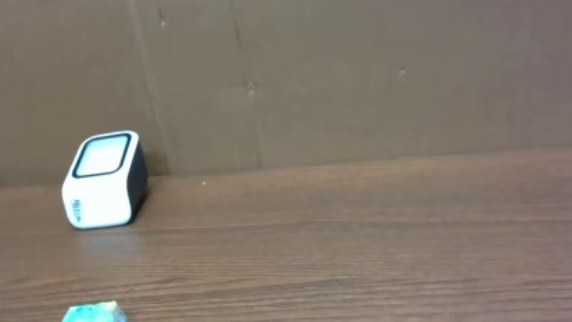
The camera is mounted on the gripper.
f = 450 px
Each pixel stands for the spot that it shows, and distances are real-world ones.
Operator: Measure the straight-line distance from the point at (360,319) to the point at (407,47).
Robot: It comes to 343 mm.
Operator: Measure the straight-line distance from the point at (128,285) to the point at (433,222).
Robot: It comes to 312 mm.
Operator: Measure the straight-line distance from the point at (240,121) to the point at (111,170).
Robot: It comes to 191 mm.
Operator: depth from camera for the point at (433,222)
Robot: Maybe 468 mm.
